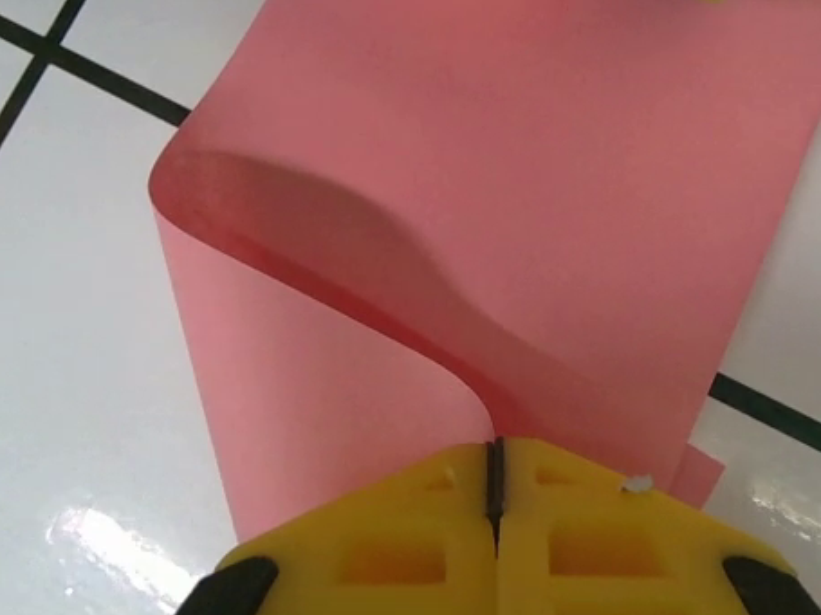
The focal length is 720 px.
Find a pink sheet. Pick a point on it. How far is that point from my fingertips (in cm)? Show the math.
Where the fingertips would meet: at (496, 483), depth ≈ 9.3 cm
Pink sheet: at (471, 195), depth ≈ 11.9 cm
Ahead = object depth − fingertip depth = 11.9 − 9.3 = 2.6 cm
Right of the fingertips ≈ -0.4 cm
Down from the fingertips ≈ -3.9 cm
Straight-line distance = √(ahead² + right² + down²) = √(2.6² + (-0.4)² + (-3.9)²) = 4.7 cm
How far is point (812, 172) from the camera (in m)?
0.113
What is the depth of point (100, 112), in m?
0.131
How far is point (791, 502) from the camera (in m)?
0.106
